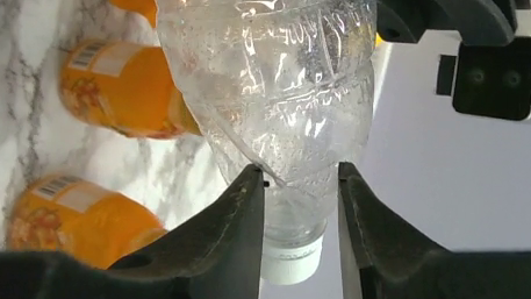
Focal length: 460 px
If objects are stored in an array ordered by image column, with index 0 at the left, which gets index 0: the orange bottle near (119, 87) or the white cap near (286, 265)?
1. the orange bottle
2. the white cap

1

If this shot were displayed unmirrored, unlike a selfie preview, is the orange bottle near (119, 87) on the left or right of the white cap near (286, 265)?
1. right
2. left

2

